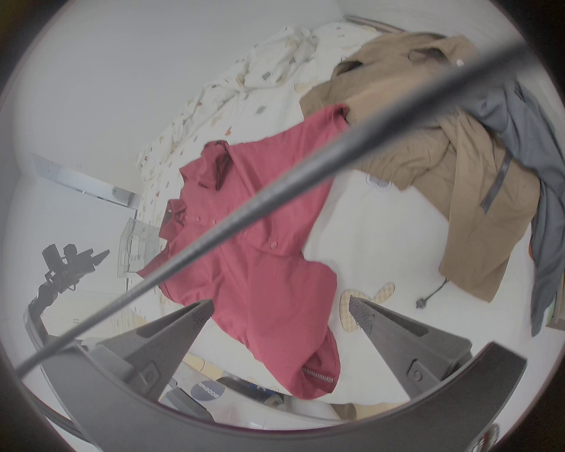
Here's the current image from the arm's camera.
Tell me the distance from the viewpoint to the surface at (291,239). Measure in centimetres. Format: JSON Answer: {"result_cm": 23.0}
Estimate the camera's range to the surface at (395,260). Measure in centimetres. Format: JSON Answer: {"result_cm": 17.2}
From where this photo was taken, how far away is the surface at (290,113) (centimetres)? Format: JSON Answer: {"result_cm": 33.1}
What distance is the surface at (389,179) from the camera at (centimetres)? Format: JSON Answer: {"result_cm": 18.7}
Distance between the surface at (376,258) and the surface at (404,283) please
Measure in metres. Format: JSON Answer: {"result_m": 0.052}
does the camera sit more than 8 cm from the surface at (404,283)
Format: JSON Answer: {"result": true}
